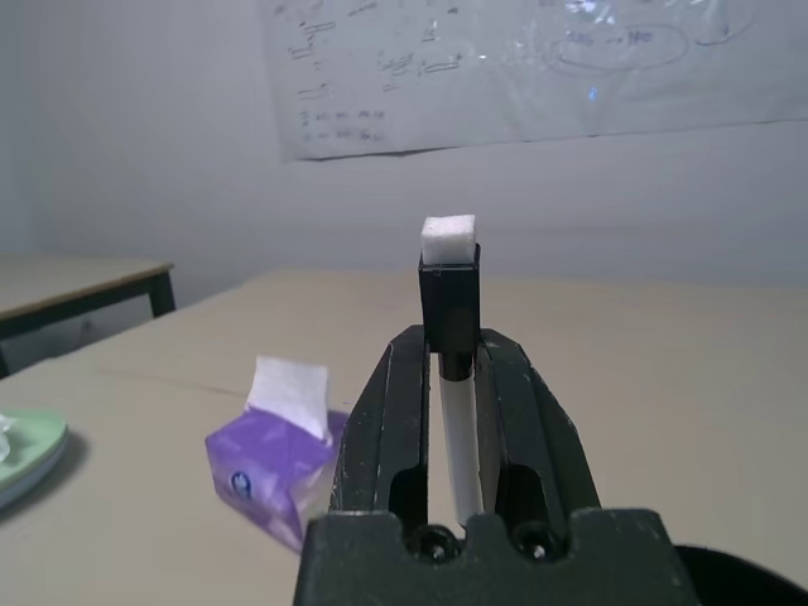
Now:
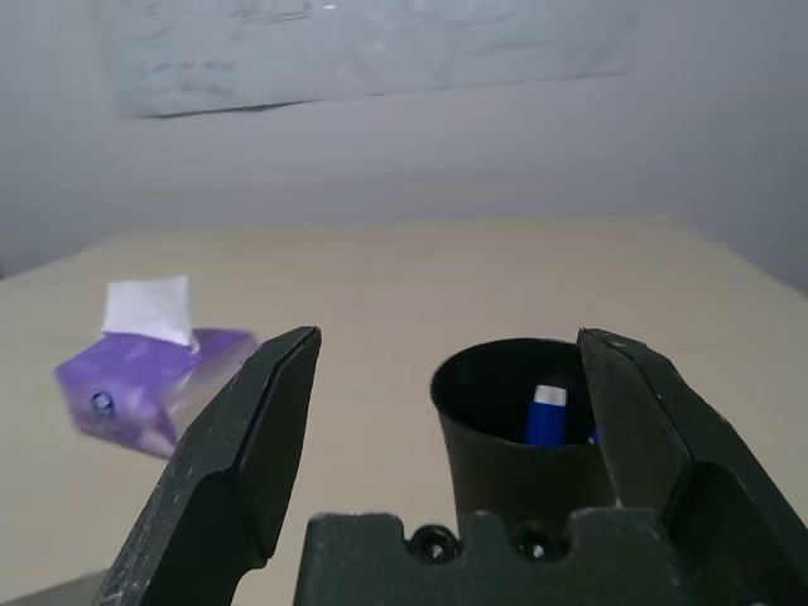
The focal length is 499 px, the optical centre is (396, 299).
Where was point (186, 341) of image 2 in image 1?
[321, 433]
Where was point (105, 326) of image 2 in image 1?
[250, 398]
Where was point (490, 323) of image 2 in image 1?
[640, 428]
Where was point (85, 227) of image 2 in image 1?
[243, 256]
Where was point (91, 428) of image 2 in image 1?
[229, 499]
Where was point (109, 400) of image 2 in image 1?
[247, 482]
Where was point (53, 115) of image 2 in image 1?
[228, 157]
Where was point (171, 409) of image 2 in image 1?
[300, 505]
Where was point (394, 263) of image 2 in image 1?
[531, 331]
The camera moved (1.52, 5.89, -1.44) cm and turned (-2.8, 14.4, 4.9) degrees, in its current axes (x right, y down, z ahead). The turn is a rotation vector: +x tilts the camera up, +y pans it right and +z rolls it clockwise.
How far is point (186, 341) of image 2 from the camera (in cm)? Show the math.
Match in image 1: (321, 433)
Lens distortion: small
Corrected for the turn = (321, 433) rotated by (2.8, -14.4, -4.9) degrees = (199, 427)
Parallax in y = 427 − 341 = 86 px
Pixels from centre = 427 − 299 = 128 px
Depth = (focal length × move down − pixels from centre × move ahead) ÷ parallax = (499 × 5.89 − 128 × (-1.44)) ÷ 86 = (2939.11 − (-184.32)) ÷ 86 = 3123.43 ÷ 86 = 36.3 cm
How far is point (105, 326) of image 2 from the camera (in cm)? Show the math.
Match in image 1: (250, 398)
Lens distortion: small
Corrected for the turn = (250, 398) rotated by (2.8, -14.4, -4.9) degrees = (112, 402)
Parallax in y = 402 − 326 = 76 px
Pixels from centre = 402 − 299 = 103 px
Depth = (focal length × move down − pixels from centre × move ahead) ÷ parallax = (499 × 5.89 − 103 × (-1.44)) ÷ 76 = (2939.11 − (-148.32)) ÷ 76 = 3087.43 ÷ 76 = 40.6 cm
